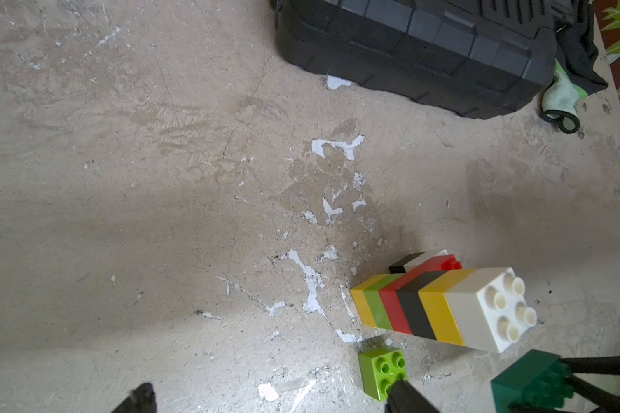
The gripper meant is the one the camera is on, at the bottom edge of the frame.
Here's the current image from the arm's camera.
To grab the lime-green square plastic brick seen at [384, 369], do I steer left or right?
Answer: right
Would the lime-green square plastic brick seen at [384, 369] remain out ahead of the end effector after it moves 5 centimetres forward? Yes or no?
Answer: yes
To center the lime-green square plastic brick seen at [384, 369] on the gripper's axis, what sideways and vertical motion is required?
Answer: right: 8.6 centimetres, down: 10.0 centimetres
